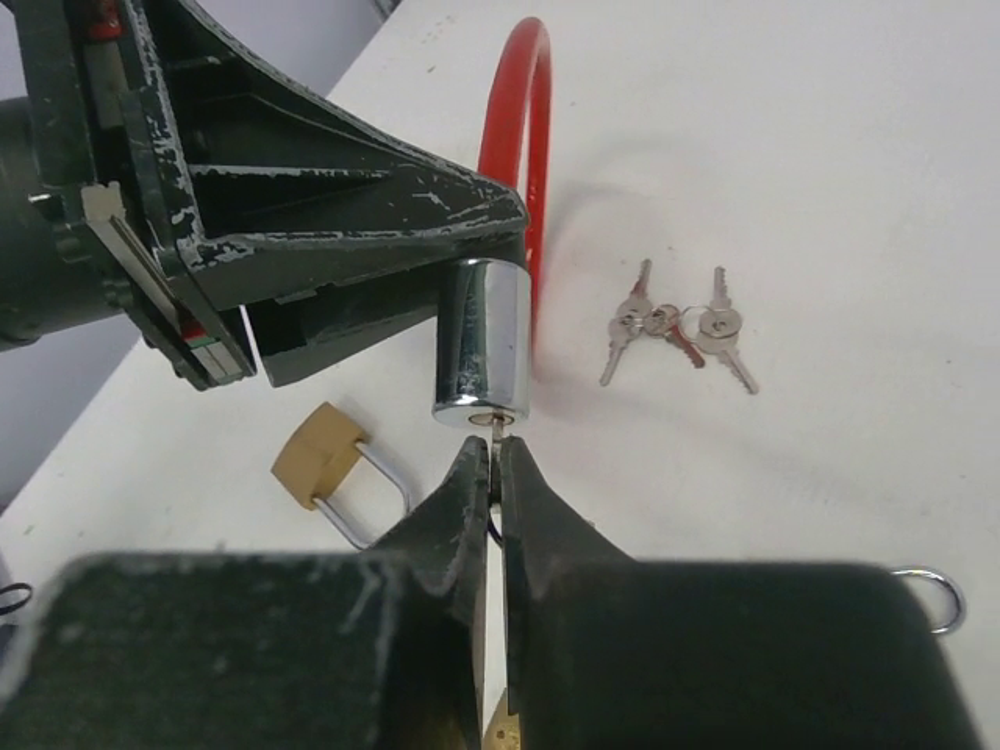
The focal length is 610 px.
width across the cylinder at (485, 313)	2.3 centimetres
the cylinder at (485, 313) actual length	4.3 centimetres
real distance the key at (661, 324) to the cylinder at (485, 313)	18.3 centimetres
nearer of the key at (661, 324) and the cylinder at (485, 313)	the cylinder
